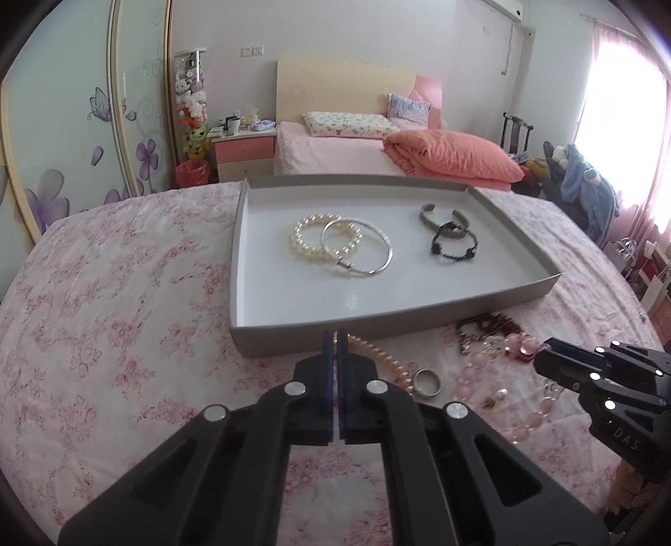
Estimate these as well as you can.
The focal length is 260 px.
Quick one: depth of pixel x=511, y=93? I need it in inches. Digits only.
75.4
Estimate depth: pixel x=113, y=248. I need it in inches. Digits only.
8.6
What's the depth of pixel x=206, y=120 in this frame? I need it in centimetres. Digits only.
156.4
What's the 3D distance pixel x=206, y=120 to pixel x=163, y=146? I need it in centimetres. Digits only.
39.0
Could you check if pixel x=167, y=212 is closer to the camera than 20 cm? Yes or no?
No
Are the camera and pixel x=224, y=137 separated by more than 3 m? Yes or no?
No
